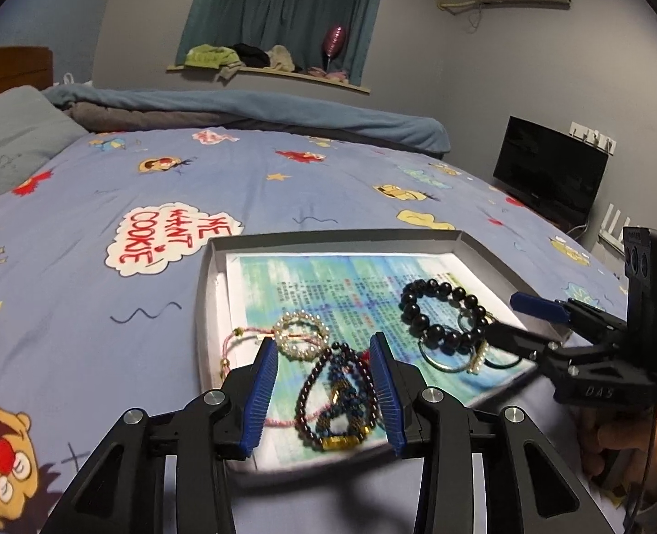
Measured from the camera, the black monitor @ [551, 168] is 113 cm away.
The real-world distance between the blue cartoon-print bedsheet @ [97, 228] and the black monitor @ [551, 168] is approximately 182 cm.
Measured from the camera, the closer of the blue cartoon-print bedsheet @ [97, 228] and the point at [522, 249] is the blue cartoon-print bedsheet @ [97, 228].
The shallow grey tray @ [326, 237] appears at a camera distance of 27 cm.
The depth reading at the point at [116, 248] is 23 cm.
